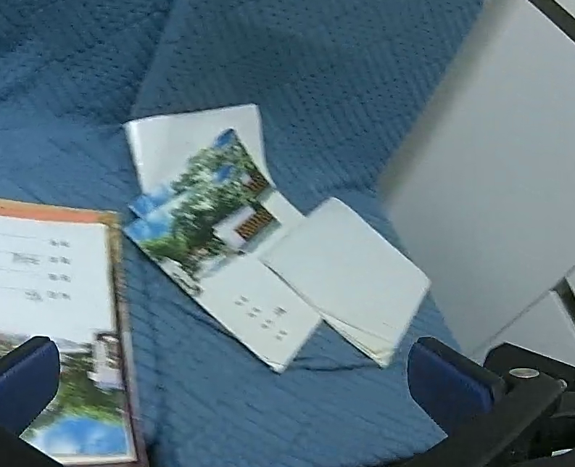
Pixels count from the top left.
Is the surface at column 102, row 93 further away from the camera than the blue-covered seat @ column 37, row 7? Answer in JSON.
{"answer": true}
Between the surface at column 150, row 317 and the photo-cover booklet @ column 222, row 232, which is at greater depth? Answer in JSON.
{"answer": "photo-cover booklet @ column 222, row 232"}
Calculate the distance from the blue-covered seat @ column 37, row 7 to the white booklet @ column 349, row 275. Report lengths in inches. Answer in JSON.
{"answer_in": 18.1}
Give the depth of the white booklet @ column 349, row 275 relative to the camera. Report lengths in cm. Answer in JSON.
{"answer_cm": 62.9}
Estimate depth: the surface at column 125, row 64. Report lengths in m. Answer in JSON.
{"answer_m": 0.553}
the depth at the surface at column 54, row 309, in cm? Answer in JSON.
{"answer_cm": 37.3}
